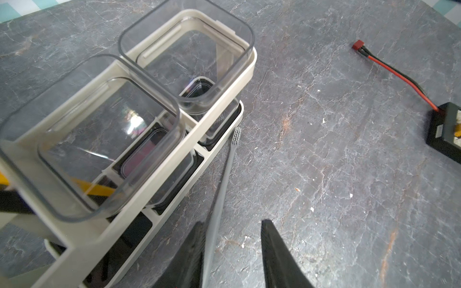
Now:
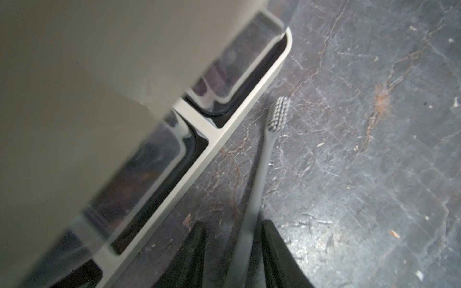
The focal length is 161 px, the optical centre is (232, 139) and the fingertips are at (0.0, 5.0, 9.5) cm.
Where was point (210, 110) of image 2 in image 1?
[205, 142]
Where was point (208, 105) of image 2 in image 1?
[203, 140]
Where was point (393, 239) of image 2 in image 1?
[297, 192]
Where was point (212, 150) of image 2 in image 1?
[206, 162]
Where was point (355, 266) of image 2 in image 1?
[278, 208]
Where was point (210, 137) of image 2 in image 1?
[205, 156]
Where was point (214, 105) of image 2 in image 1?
[206, 140]
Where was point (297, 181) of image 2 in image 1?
[245, 168]
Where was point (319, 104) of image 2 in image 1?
[254, 128]
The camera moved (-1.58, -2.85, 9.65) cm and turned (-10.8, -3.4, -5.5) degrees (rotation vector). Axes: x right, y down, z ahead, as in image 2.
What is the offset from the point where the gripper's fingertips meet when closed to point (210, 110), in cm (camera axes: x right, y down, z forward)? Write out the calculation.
Match in image 1: (205, 142)
Lens distortion: small
With the camera's turn undone = (205, 142) rotated by (10.8, 3.4, 5.5) degrees = (216, 109)
Disparity in x = 216 - 210 = 6 px, too small to triangulate
Estimated depth ≈ 9.1 cm
Right of the camera = (x - centre x) * depth / focal length = (210 - 232) * 9.1 / 161 = -1.2 cm
Down from the camera = (y - centre y) * depth / focal length = (110 - 139) * 9.1 / 161 = -1.6 cm
From the fingertips = (right, down, depth) - fingertips = (-1.2, -1.6, 9.1) - (0.0, 5.0, 9.5) = (-1.2, -6.6, -0.4) cm
If I closed now, would that point be between the fingertips? no
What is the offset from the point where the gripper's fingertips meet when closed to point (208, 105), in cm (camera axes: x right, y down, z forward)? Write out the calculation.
Match in image 1: (203, 140)
Lens distortion: small
With the camera's turn undone = (203, 140) rotated by (10.8, 3.4, 5.5) degrees = (214, 107)
Disparity in x = 214 - 208 = 6 px, too small to triangulate
Estimated depth ≈ 9.1 cm
Right of the camera = (x - centre x) * depth / focal length = (208 - 232) * 9.1 / 161 = -1.4 cm
Down from the camera = (y - centre y) * depth / focal length = (105 - 139) * 9.1 / 161 = -1.9 cm
From the fingertips = (right, down, depth) - fingertips = (-1.4, -1.9, 9.1) - (0.0, 5.0, 9.5) = (-1.4, -6.9, -0.4) cm
If I closed now, would that point be between the fingertips? no
